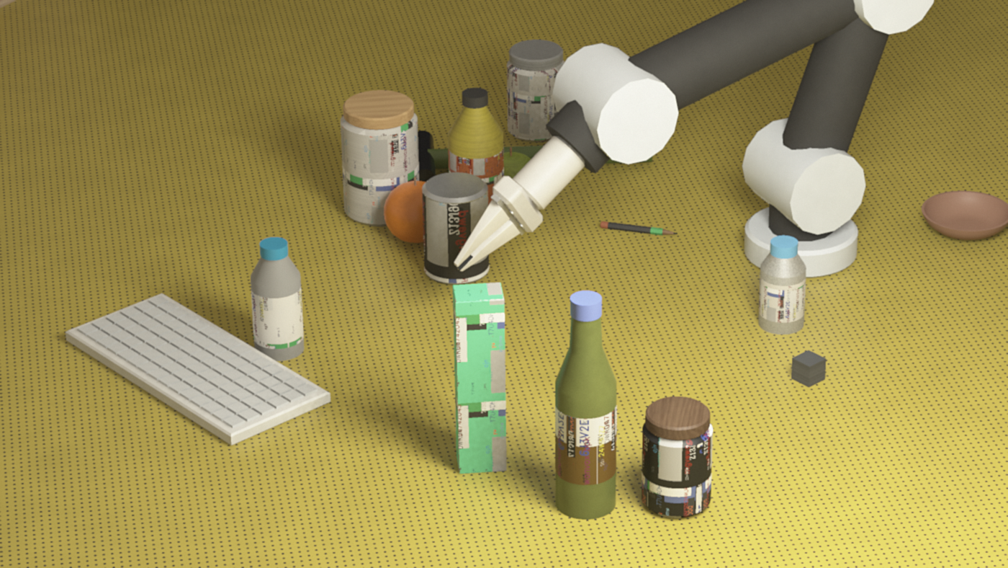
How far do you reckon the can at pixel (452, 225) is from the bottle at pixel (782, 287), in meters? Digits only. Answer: 0.38
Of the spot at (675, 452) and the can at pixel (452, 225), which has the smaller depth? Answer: spot at (675, 452)
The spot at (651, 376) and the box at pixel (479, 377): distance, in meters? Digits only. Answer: 0.29
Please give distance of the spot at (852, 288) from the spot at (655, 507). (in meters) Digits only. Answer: 0.53
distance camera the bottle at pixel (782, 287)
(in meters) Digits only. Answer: 3.14
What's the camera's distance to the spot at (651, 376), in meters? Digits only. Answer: 3.09
